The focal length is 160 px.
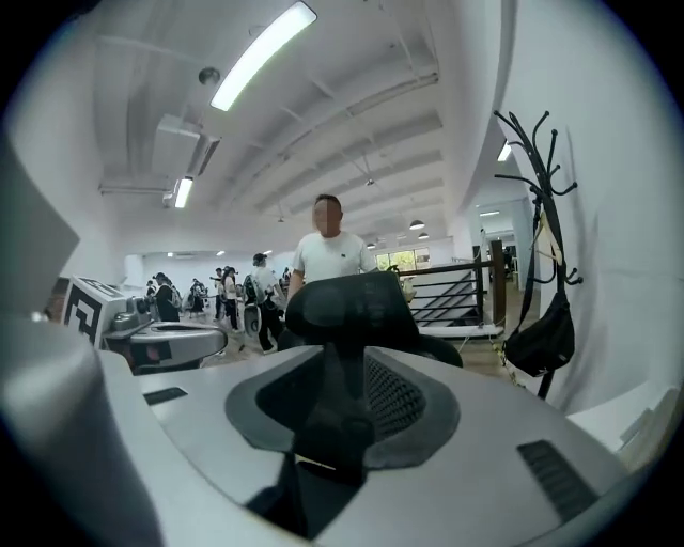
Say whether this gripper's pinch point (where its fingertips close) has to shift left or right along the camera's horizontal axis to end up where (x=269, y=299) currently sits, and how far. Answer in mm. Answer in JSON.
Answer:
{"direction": "left", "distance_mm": 1121}

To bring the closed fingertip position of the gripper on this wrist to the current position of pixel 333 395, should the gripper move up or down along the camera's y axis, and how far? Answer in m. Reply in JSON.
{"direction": "down", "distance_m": 0.320}

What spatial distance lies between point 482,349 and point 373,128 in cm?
384.6

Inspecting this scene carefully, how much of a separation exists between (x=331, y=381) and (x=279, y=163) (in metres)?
3.56

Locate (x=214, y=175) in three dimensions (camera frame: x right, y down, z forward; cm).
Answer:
(-280.4, -200.9, 273.5)

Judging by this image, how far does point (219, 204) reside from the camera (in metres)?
3.94

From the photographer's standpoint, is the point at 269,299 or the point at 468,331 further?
the point at 269,299

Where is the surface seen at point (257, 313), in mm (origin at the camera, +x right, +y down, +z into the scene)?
(-1275, 695, 2224)

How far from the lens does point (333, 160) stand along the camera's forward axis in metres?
3.30

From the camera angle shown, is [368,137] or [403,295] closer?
[403,295]

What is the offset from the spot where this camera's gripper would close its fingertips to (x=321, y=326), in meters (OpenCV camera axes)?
(-0.053, 0.115, 0.337)

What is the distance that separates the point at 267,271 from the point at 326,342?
2.29 meters

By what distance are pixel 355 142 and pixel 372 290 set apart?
11.646ft

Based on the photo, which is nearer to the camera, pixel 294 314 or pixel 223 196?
pixel 294 314

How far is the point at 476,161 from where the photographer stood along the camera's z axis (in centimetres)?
133.9

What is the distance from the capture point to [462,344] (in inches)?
68.57

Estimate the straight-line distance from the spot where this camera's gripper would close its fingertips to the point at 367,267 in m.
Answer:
1.05

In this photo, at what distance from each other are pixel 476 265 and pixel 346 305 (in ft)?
7.30

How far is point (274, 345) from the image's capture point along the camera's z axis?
246.0 centimetres

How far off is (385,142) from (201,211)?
16.594ft

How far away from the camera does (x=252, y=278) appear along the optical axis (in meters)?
2.25

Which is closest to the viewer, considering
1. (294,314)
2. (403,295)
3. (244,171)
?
(403,295)

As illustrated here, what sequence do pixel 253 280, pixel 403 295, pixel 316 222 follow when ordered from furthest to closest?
pixel 253 280
pixel 316 222
pixel 403 295

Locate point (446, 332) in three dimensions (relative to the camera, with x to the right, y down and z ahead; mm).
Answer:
(1481, 936, 1996)

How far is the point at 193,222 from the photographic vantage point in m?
3.55

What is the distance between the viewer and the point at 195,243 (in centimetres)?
360.1

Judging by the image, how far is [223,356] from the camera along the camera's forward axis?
6.991 ft
